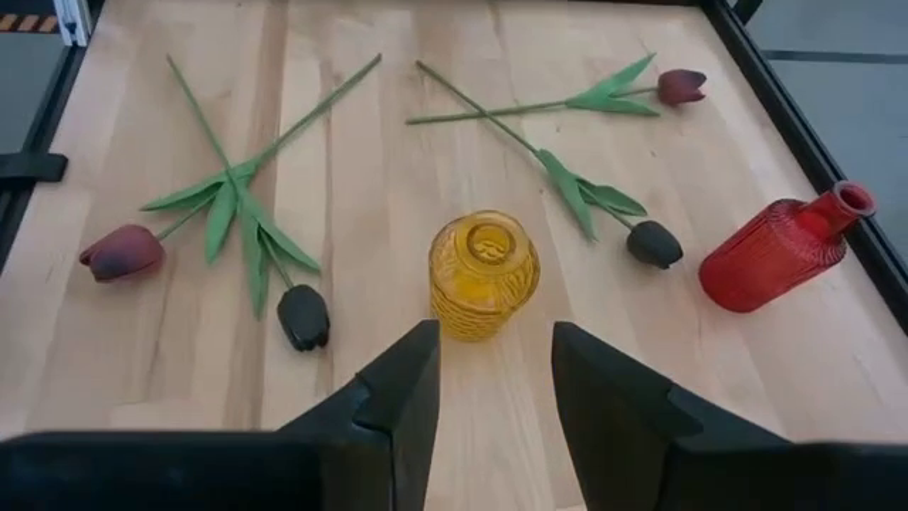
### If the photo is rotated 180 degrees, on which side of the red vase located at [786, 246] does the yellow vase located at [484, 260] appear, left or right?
right

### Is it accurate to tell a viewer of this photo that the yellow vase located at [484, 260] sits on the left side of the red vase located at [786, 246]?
yes

